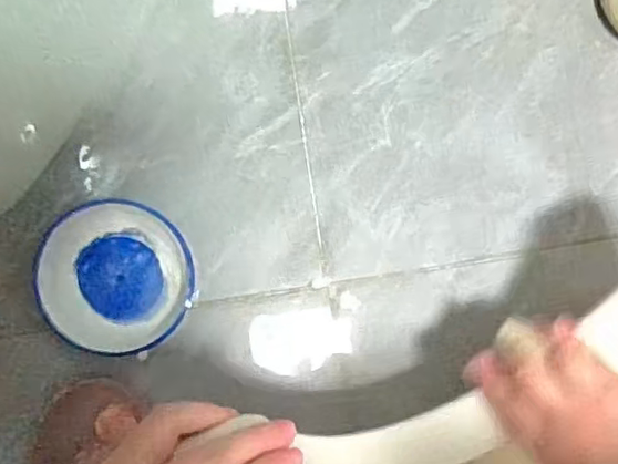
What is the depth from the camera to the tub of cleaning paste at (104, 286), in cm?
53.9
